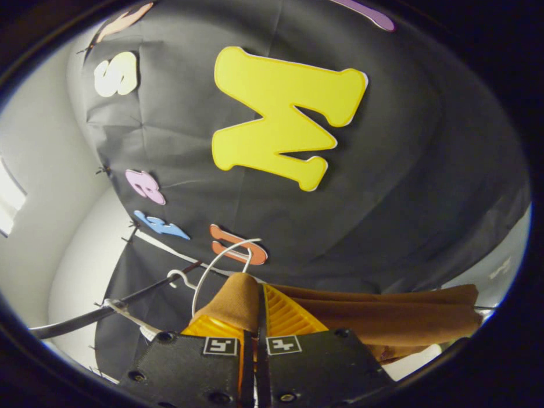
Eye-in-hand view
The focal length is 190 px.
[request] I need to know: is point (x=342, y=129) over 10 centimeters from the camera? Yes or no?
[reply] yes
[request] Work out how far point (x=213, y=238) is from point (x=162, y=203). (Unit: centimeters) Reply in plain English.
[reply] From point (x=213, y=238) to point (x=162, y=203) it is 29.2 centimeters.
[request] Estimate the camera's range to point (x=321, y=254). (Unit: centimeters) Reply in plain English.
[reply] From the lens, point (x=321, y=254) is about 65.4 centimeters away.
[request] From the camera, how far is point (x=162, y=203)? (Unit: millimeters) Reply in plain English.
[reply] Point (x=162, y=203) appears at a camera distance of 727 millimeters.
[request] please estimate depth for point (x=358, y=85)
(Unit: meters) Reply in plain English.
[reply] Point (x=358, y=85) lies at roughly 0.244 meters from the camera.
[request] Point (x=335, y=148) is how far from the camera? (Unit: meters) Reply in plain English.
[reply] Point (x=335, y=148) lies at roughly 0.359 meters from the camera.
